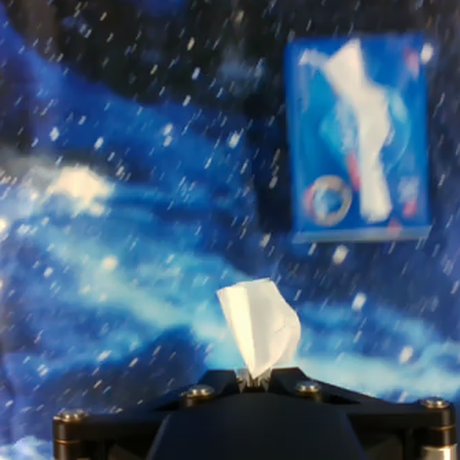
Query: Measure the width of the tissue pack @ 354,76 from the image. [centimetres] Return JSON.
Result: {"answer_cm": 9.3}
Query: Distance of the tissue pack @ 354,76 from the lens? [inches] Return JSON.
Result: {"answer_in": 16.3}
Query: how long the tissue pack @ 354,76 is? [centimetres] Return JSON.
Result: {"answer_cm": 13.6}
